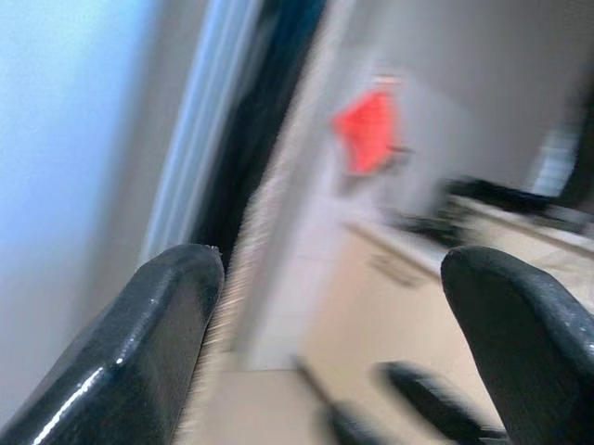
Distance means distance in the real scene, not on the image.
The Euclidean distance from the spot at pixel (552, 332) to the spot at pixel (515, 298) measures 1.0 cm.
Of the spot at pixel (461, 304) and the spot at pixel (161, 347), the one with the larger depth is the spot at pixel (461, 304).
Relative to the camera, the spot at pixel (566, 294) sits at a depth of 6.8 cm.
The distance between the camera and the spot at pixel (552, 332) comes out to 6.2 cm.
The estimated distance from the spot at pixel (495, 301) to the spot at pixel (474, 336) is 1.4 cm.
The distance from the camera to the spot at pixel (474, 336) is 8.8 cm.
